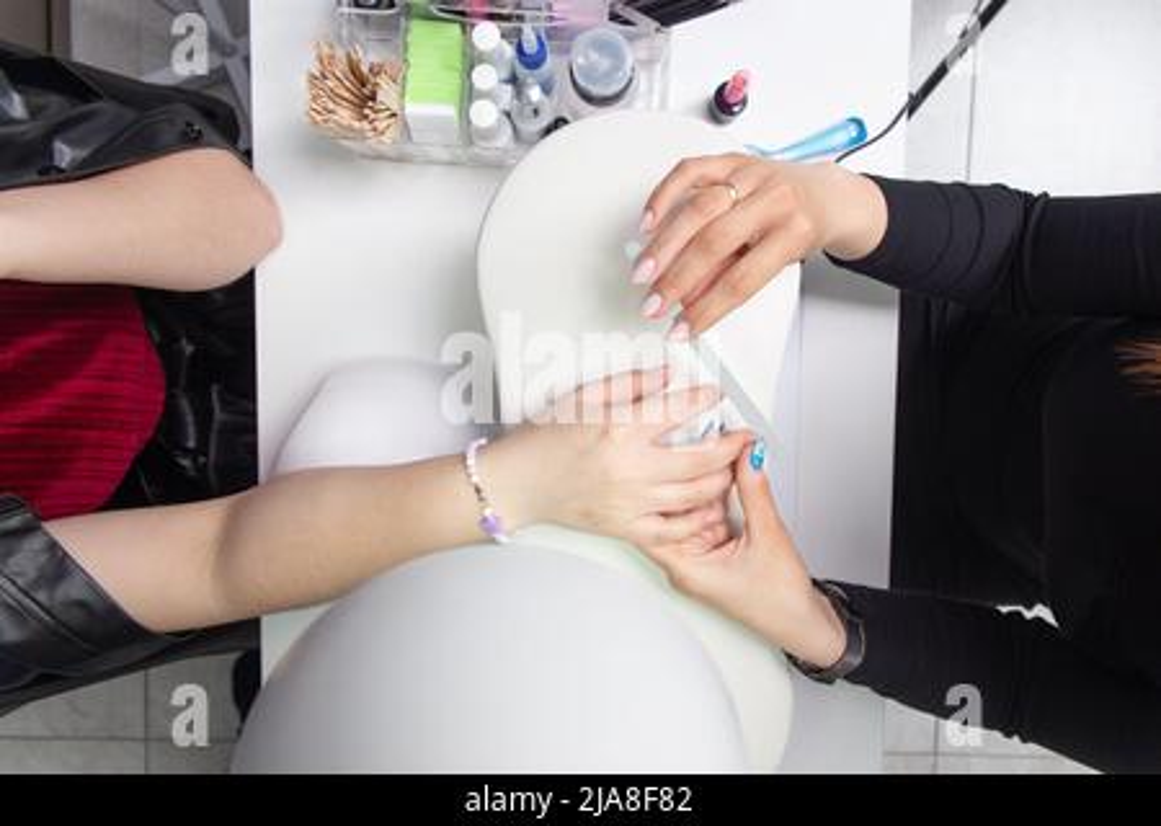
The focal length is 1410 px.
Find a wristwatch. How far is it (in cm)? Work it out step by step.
Pixel: (852, 638)
Endpoints: (829, 682), (842, 589)
Apparent span = sqrt((842 - 829)**2 + (682 - 589)**2) = 94 px
Actual span ~ 5.9 cm
Depth = focal length * actual span / apparent span = 1410 * 5.9 / 94 = 88.5 cm
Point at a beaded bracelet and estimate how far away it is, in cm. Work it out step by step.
Pixel: (481, 494)
Endpoints: (470, 445), (499, 543)
Apparent span = sqrt((499 - 470)**2 + (543 - 445)**2) = 102 px
Actual span ~ 5.6 cm
Depth = focal length * actual span / apparent span = 1410 * 5.6 / 102 = 77.4 cm
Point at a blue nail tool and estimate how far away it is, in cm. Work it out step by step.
Pixel: (819, 143)
Endpoints: (752, 153), (865, 132)
Apparent span = sqrt((865 - 752)**2 + (153 - 132)**2) = 115 px
Actual span ~ 7.6 cm
Depth = focal length * actual span / apparent span = 1410 * 7.6 / 115 = 93.2 cm
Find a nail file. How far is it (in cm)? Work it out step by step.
Pixel: (736, 393)
Endpoints: (697, 342), (775, 445)
Apparent span = sqrt((775 - 697)**2 + (445 - 342)**2) = 129 px
Actual span ~ 7.9 cm
Depth = focal length * actual span / apparent span = 1410 * 7.9 / 129 = 86.3 cm
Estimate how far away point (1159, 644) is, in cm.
82.1
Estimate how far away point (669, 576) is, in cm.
80.3
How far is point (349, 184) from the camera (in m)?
0.940
